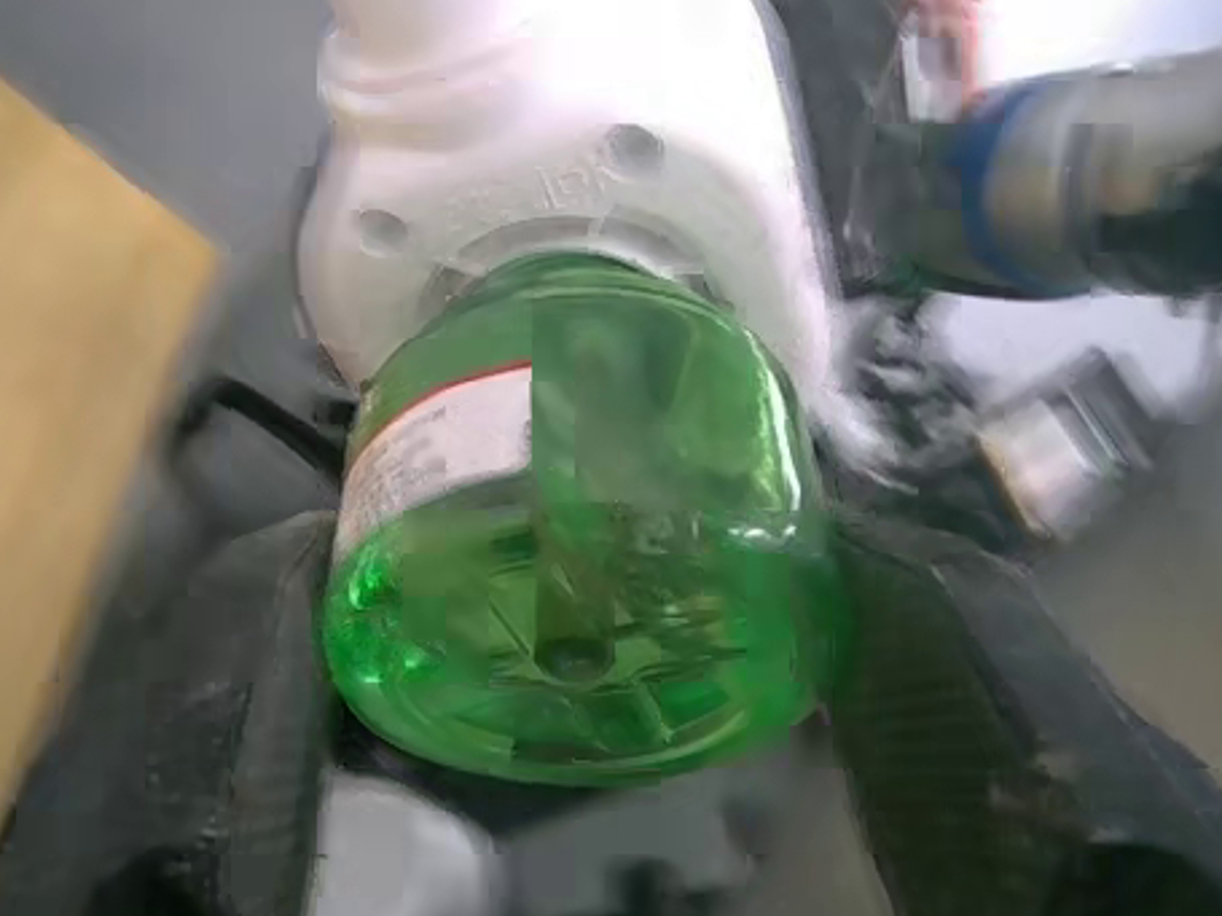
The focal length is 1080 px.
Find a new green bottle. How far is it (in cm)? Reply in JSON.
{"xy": [586, 589], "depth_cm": 8.2}
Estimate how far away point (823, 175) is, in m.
0.13
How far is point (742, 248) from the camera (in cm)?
10.7
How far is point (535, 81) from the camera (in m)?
0.10
